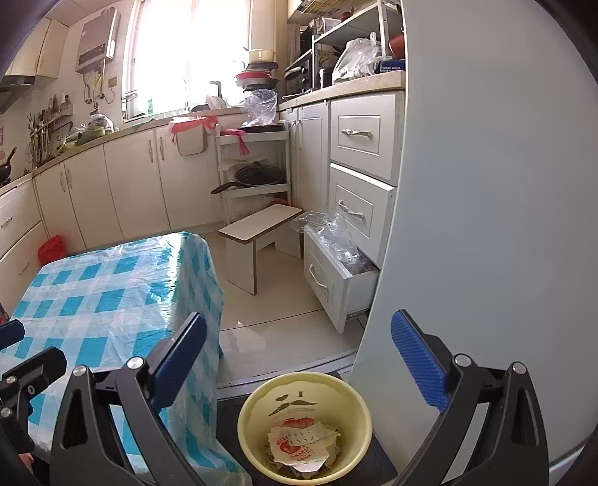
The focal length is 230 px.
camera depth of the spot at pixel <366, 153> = 53.7cm
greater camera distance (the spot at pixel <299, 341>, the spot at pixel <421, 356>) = The spot at pixel <299, 341>
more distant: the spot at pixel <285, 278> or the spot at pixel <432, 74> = The spot at pixel <285, 278>
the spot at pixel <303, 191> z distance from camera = 105.4cm
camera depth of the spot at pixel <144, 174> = 110.1cm
